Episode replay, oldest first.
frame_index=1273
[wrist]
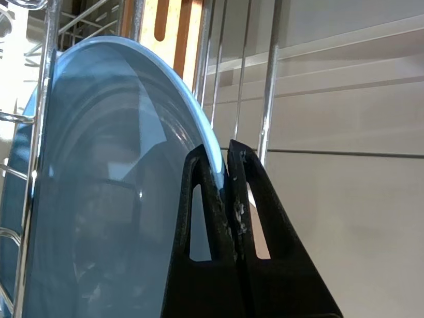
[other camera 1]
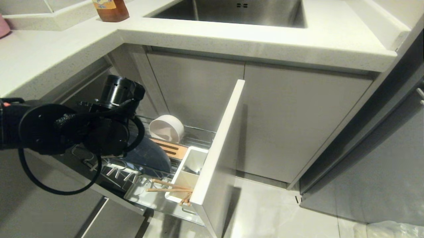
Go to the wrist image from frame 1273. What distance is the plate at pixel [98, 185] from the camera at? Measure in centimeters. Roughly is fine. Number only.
21
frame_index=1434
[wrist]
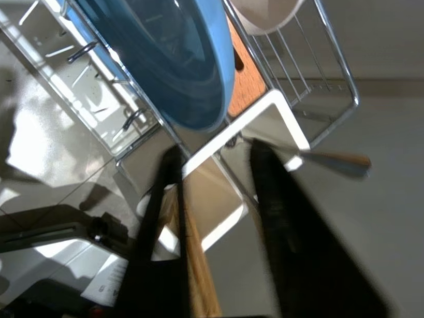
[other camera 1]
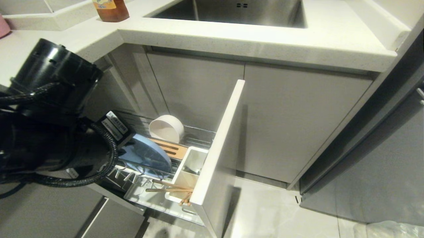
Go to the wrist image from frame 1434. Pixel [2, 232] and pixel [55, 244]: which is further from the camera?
pixel [2, 232]
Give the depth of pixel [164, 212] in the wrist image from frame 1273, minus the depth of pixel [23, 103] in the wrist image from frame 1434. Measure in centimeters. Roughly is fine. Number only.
-54
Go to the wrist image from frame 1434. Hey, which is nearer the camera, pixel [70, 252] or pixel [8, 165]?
pixel [70, 252]
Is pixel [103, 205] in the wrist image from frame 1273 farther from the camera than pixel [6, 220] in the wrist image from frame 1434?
No
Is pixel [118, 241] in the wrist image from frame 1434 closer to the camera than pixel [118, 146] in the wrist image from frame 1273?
No
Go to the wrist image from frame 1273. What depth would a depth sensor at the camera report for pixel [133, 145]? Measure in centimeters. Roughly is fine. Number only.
19
